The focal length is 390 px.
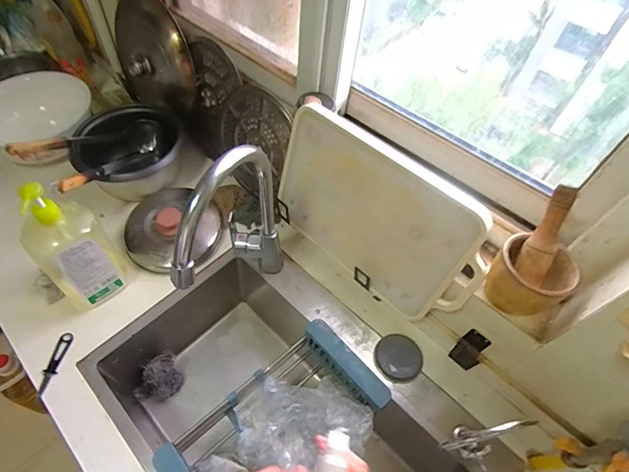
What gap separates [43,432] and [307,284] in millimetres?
1180

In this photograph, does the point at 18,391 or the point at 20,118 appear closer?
the point at 20,118

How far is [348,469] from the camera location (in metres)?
0.355

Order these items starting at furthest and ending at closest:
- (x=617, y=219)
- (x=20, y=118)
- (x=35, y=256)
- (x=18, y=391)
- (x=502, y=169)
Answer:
1. (x=18, y=391)
2. (x=20, y=118)
3. (x=502, y=169)
4. (x=35, y=256)
5. (x=617, y=219)

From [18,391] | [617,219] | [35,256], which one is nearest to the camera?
[617,219]

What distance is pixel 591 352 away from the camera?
57.8 centimetres

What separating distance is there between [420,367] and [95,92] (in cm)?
112.7

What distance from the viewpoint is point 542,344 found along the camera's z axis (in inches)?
24.36

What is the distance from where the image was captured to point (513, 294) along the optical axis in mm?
581

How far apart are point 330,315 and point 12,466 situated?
1.296 metres

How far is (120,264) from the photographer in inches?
31.27

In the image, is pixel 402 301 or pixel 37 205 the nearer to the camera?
pixel 37 205

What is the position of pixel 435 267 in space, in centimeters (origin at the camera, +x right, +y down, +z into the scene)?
(19.3, 5.1, 65.4)

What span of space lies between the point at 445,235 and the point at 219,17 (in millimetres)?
704

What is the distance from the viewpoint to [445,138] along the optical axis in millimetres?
730

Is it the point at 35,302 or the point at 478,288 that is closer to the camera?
the point at 478,288

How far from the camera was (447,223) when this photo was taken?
1.961 feet

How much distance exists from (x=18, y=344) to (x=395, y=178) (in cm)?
73.6

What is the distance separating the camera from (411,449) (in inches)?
40.81

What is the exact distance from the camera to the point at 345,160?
2.217ft

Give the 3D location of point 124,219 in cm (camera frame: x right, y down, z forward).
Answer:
(-45.3, -4.0, 89.1)

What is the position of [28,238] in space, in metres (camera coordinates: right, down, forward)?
(-0.464, 0.005, 0.590)

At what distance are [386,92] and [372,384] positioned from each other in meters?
0.547
